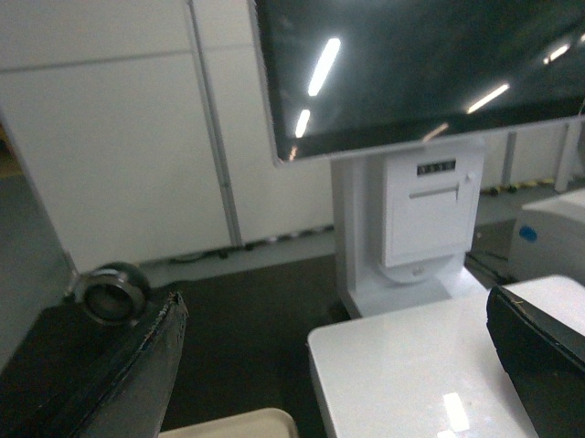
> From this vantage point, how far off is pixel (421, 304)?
50.8 centimetres
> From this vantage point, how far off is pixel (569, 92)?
37.5 centimetres
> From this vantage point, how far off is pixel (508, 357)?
9.1 centimetres
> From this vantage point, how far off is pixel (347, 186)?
46.5 centimetres
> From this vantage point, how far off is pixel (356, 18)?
31.2 centimetres
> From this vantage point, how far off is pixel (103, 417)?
6.6 centimetres
